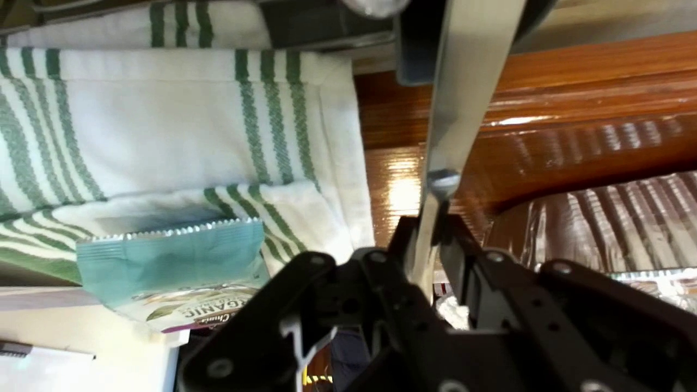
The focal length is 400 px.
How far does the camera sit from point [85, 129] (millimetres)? 197 mm, roughly.
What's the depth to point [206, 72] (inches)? Roughly 7.2 in from the viewpoint.
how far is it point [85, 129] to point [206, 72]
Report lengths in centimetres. I get 7.1 cm.
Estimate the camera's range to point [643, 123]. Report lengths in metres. It's 0.186 m away.
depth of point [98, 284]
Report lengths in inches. About 7.7 in from the camera.
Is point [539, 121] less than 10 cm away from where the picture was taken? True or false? false
